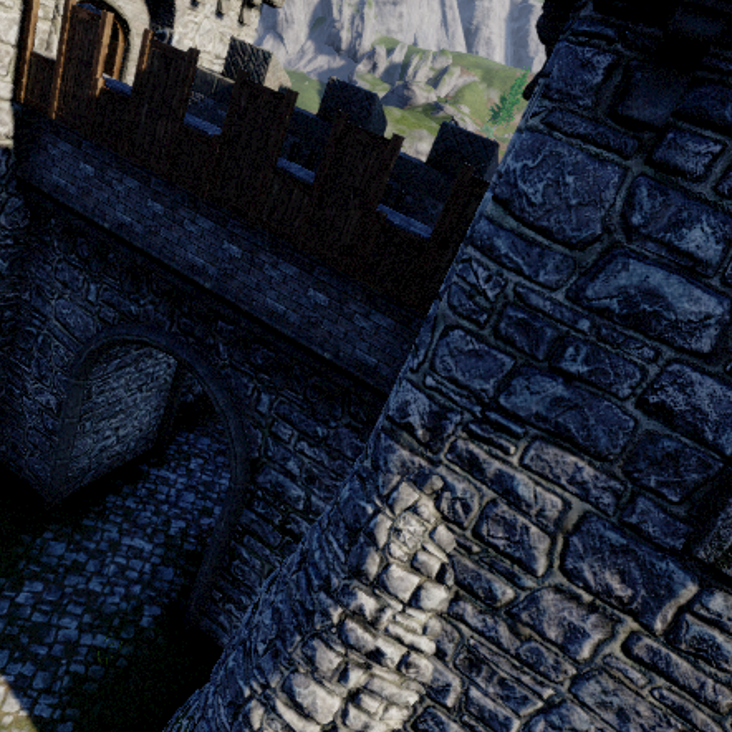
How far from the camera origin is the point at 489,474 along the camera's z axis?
5.57 m

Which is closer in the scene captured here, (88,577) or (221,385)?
(221,385)

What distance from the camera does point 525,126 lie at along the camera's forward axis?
455cm

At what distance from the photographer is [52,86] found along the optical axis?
9418 millimetres

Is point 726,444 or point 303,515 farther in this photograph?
point 303,515

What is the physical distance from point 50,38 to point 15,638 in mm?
12569

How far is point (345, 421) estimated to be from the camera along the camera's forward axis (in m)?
10.0

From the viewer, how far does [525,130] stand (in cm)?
455

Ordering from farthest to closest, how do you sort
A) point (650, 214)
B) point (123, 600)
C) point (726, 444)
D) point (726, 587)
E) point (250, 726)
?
point (123, 600) → point (250, 726) → point (726, 587) → point (726, 444) → point (650, 214)

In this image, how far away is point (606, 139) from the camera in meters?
4.26

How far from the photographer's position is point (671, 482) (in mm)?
4916

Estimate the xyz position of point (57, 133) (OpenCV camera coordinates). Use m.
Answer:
(-6.30, -4.75, 10.07)

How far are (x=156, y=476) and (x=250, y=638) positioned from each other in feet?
34.4

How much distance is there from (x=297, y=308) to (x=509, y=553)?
5197 millimetres

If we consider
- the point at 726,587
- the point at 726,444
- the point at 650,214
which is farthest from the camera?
the point at 726,587

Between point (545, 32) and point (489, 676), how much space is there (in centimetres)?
679

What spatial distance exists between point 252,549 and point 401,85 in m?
74.4

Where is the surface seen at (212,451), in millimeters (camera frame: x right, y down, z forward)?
(-5445, 2894, 18783)

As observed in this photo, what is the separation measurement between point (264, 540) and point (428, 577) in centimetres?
645

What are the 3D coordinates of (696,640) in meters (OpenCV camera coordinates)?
(3.00, 2.46, 5.27)

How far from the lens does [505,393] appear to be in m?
5.24

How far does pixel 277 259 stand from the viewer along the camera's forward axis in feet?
29.4

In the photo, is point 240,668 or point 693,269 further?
point 240,668
